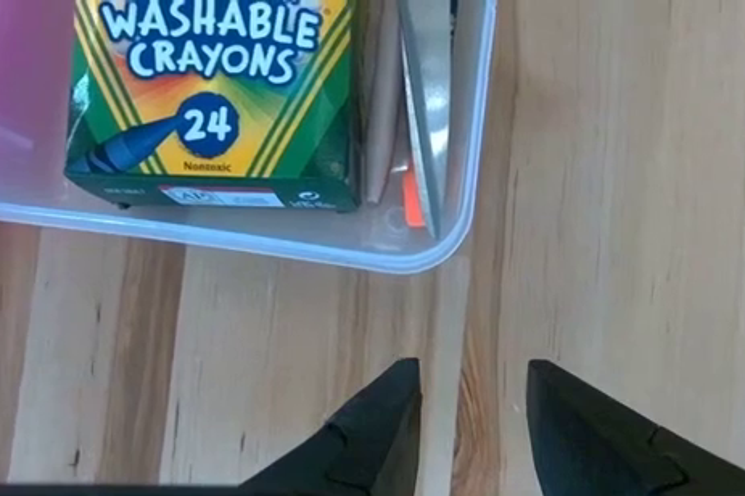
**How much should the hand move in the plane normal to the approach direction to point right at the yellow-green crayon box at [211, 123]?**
left 0.066 metres, then up 0.051 metres

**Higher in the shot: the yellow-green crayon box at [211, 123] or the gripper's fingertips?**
the yellow-green crayon box at [211, 123]

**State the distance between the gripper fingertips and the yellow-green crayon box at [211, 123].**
approximately 0.092 metres

